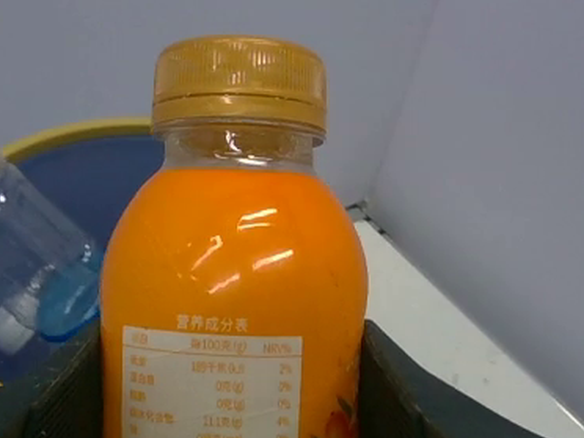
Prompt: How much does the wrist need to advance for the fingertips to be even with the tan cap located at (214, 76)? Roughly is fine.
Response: About 3 cm

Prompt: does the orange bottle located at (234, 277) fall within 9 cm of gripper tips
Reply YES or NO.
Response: YES

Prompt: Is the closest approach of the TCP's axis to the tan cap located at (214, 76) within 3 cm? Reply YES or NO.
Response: NO

